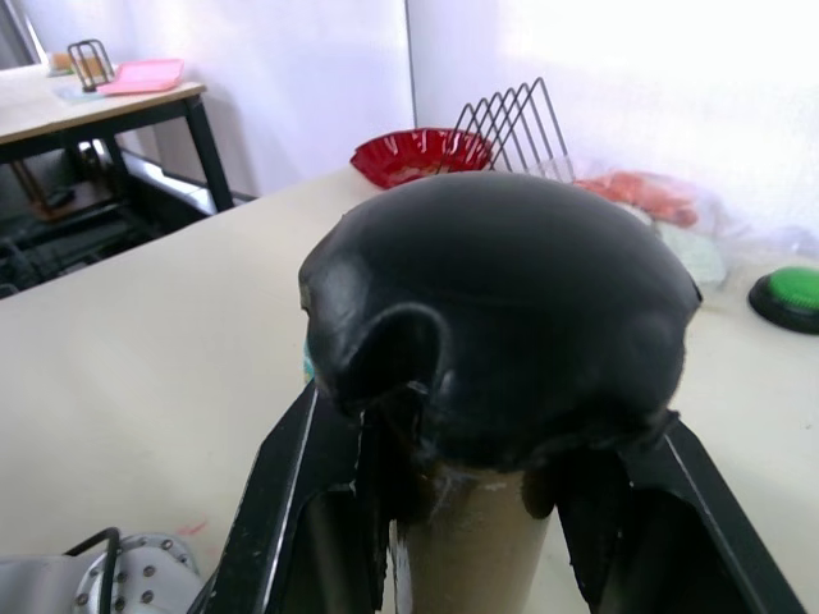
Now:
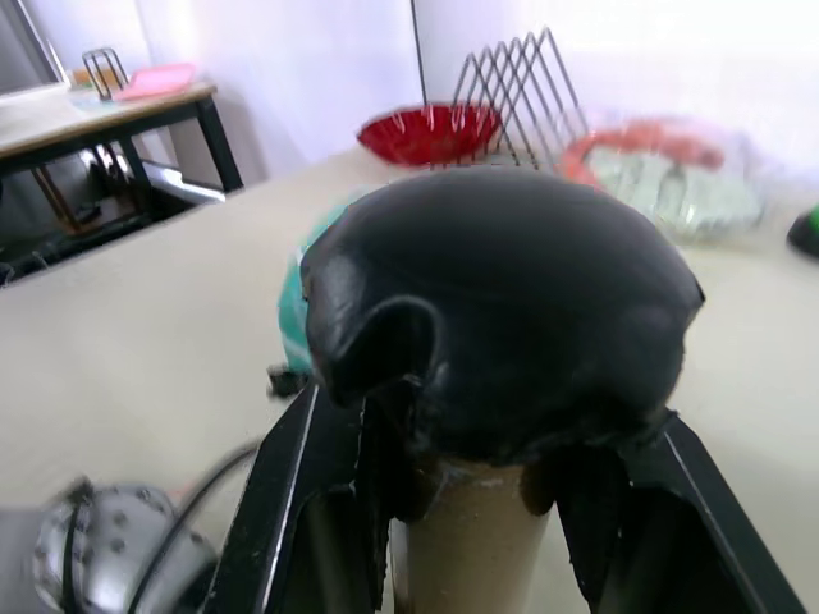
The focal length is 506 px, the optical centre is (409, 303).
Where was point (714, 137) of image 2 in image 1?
[688, 193]
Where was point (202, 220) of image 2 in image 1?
[197, 235]
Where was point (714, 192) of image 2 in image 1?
[686, 250]
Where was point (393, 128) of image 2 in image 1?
[385, 150]
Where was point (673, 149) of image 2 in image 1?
[651, 202]
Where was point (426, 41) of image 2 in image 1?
[423, 69]
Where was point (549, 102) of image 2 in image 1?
[539, 148]
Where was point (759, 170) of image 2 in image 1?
[727, 231]
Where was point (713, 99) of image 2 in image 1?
[690, 157]
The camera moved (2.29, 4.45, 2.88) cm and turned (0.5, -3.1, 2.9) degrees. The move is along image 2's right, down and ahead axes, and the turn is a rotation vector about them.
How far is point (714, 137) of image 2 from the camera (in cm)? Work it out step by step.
In image 1: (688, 193)
Lens distortion: small
Corrected for the turn = (688, 193) rotated by (-0.5, 3.1, -2.9) degrees = (718, 179)
Shift in y = 179 − 137 = 42 px
Pixels from centre = 179 − 303 = -124 px
Depth = (focal length × move down − pixels from centre × move ahead) ÷ shift = (506 × 4.45 − (-124) × 2.88) ÷ 42 = (2251.7 − (-357.12)) ÷ 42 = 2608.82 ÷ 42 = 62.1 cm
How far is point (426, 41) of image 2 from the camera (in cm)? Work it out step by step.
In image 1: (423, 69)
Lens distortion: small
Corrected for the turn = (423, 69) rotated by (-0.5, 3.1, -2.9) degrees = (439, 73)
Shift in y = 73 − 41 = 32 px
Pixels from centre = 73 − 303 = -230 px
Depth = (focal length × move down − pixels from centre × move ahead) ÷ shift = (506 × 4.45 − (-230) × 2.88) ÷ 32 = (2251.7 − (-662.4)) ÷ 32 = 2914.1 ÷ 32 = 91.1 cm
